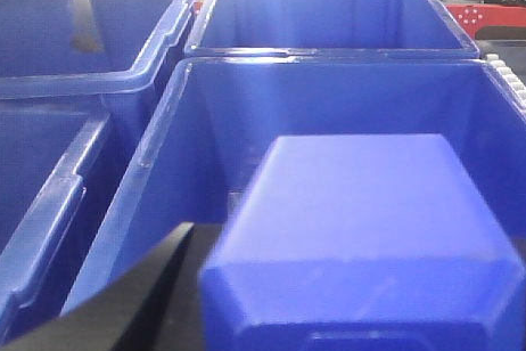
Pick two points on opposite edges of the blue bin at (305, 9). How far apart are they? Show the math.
True span ≈ 34.3 cm
Endpoints: (202, 9), (447, 11)
Span in the image = √((447 - 202)² + (11 - 9)²) = 245 px
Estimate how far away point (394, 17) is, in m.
1.068
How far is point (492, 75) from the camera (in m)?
0.615
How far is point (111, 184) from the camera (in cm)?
48.1
